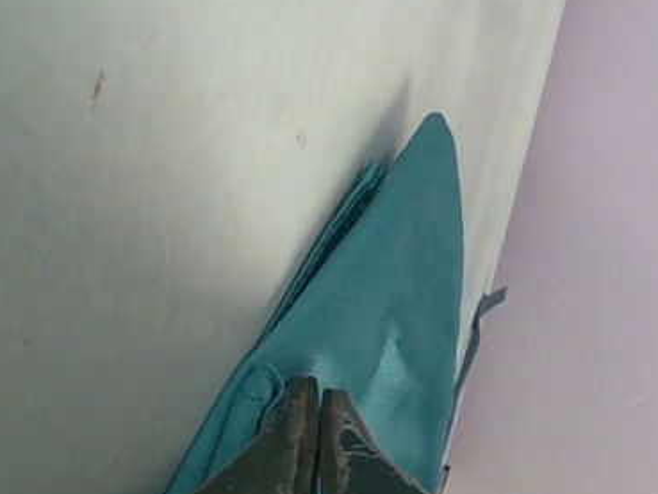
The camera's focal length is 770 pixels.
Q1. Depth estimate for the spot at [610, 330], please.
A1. Looking through the camera, the spot at [610, 330] is about 28.6 in away.

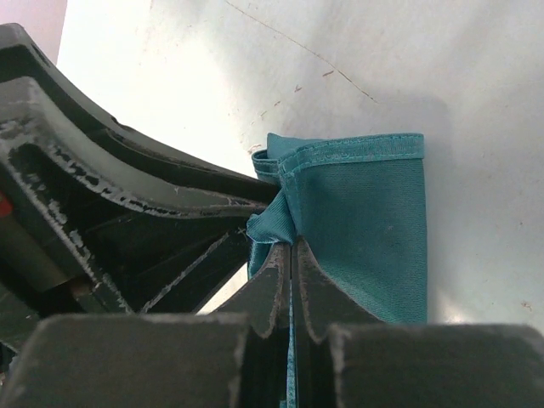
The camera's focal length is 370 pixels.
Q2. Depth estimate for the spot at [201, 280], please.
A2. Looking through the camera, the spot at [201, 280] is about 6.1 in away.

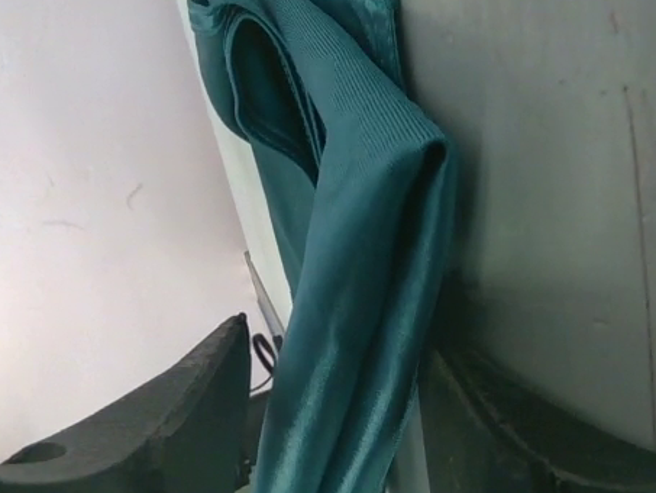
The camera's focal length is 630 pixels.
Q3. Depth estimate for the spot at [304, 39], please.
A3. Looking through the camera, the spot at [304, 39] is about 5.2 in away.

